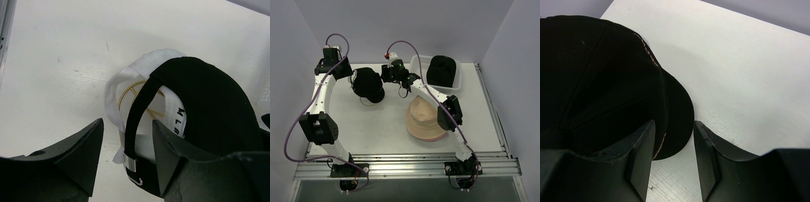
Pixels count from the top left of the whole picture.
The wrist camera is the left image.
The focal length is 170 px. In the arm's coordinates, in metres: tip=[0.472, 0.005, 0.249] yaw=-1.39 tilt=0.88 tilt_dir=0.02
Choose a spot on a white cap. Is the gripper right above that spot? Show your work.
White cap: pixel (122, 80)
Where the gripper would land: (127, 120)
Offset right in the picture: about -0.003 m
Offset up in the picture: about 0.040 m
Picture right, in the arm's axes = (cos(yaw), sin(yaw)) = (cos(-1.39), sin(-1.39)) = (0.180, -0.984)
Picture up, in the arm's axes = (-sin(yaw), cos(yaw)) = (0.984, 0.180)
Move = offset right * picture right + offset up * picture up = -0.003 * (0.180, -0.984) + 0.040 * (0.984, 0.180) = (0.039, 0.010) m
Target = tip + move = (0.472, 0.005) + (0.039, 0.010) = (0.511, 0.015) m
Length of the move = sqrt(0.039^2 + 0.010^2) = 0.040 m
Lined up (within 0.02 m)? 0.040 >= 0.02, so no
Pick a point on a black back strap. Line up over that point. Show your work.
Black back strap: pixel (134, 121)
Where the gripper would land: (127, 120)
Offset right in the picture: about 0.007 m
Offset up in the picture: about -0.001 m
Picture right, in the arm's axes = (cos(yaw), sin(yaw)) = (cos(-1.39), sin(-1.39)) = (0.180, -0.984)
Picture up, in the arm's axes = (-sin(yaw), cos(yaw)) = (0.984, 0.180)
Move = offset right * picture right + offset up * picture up = 0.007 * (0.180, -0.984) + (-0.001) * (0.984, 0.180) = (0.000, -0.007) m
Target = tip + move = (0.472, 0.005) + (0.000, -0.007) = (0.472, -0.002) m
Length of the move = sqrt(0.000^2 + (-0.007)^2) = 0.007 m
Lined up before the move (within 0.02 m)? 0.007 < 0.02, so yes
